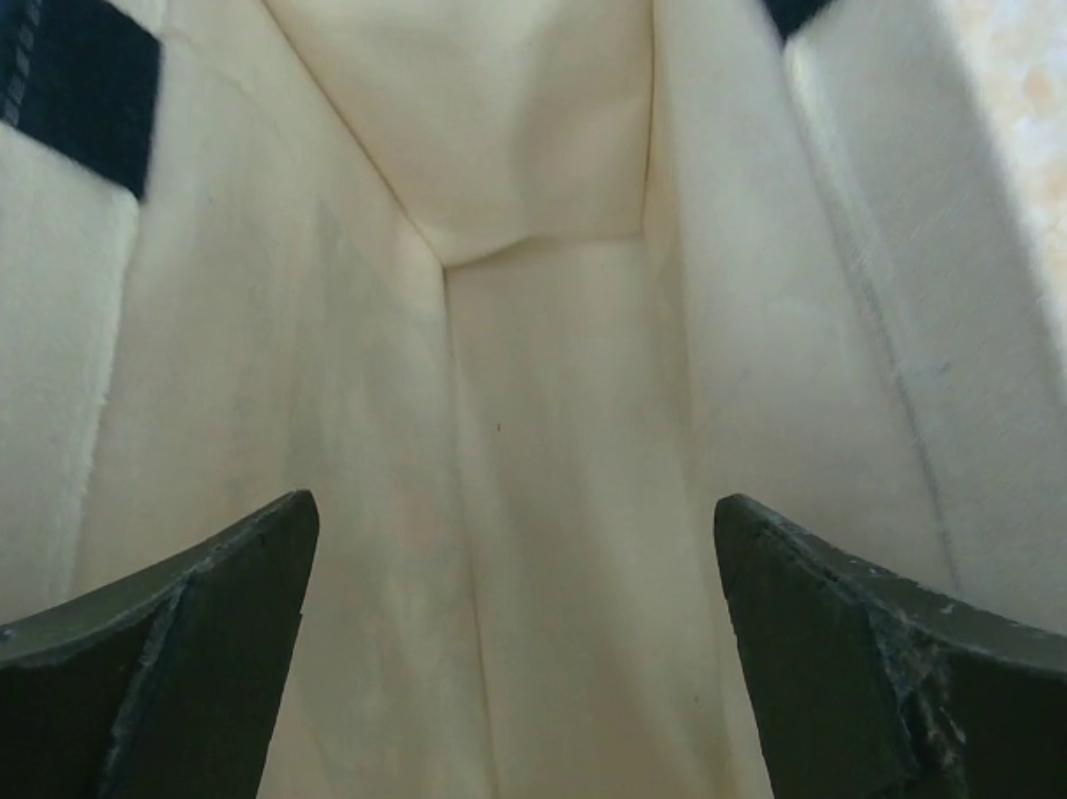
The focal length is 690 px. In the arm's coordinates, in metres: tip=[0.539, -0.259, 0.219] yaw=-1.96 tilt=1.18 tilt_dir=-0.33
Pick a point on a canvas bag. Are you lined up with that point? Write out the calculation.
Canvas bag: pixel (524, 277)
Spot straight below the gripper: (579, 583)
Gap right in the image ≈ -0.024 m
Gap up in the image ≈ 0.159 m
Image right, in the arm's axes = (cos(yaw), sin(yaw)) = (cos(-1.96), sin(-1.96)) = (-0.379, -0.925)
Image up, in the arm's axes = (-sin(yaw), cos(yaw)) = (0.925, -0.379)
Move = gap right × image right + gap up × image up = -0.024 × (-0.379, -0.925) + 0.159 × (0.925, -0.379) = (0.156, -0.038) m
Goal = tip + move = (0.539, -0.259) + (0.156, -0.038) = (0.695, -0.297) m
Distance to move = √(0.156² + (-0.038)²) = 0.161 m
Lined up (within 0.02 m)? 0.161 ≥ 0.02, so no
